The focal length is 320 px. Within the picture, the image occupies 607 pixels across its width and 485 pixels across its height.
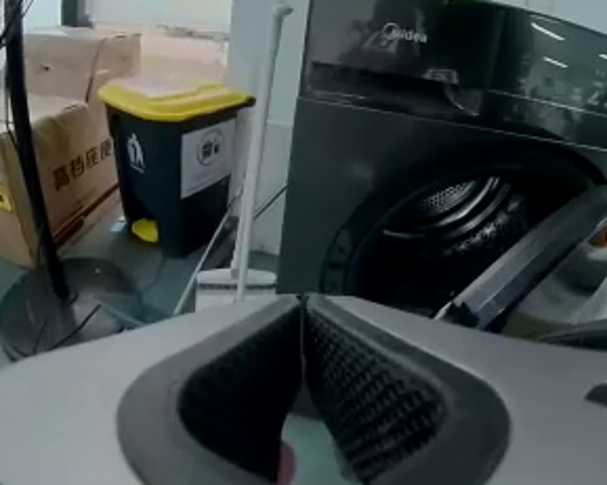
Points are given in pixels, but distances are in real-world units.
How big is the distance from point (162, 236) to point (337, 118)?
954 millimetres

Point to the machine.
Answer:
(469, 112)

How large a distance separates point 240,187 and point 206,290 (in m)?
0.422

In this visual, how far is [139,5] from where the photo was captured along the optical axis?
3.741 feet

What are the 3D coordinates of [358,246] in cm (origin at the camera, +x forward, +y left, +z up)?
(46.6, -7.8, -0.7)

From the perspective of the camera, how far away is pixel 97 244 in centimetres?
112.9

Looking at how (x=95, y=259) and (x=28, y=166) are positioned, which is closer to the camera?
(x=28, y=166)

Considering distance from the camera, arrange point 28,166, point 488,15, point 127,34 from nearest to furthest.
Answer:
1. point 488,15
2. point 28,166
3. point 127,34

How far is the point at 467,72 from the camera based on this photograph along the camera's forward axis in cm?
29.1

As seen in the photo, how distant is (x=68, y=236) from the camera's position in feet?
3.502

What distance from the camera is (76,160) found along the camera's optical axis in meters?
0.989

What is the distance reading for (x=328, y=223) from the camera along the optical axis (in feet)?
1.443

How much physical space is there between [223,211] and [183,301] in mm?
407

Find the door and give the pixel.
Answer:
(532, 259)

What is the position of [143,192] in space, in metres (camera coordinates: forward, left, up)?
(1.050, 0.562, 0.154)

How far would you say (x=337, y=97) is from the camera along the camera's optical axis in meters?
0.331

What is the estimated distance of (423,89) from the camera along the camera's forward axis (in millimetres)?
310

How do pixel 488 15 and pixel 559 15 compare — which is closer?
pixel 488 15

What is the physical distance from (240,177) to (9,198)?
77.7 centimetres
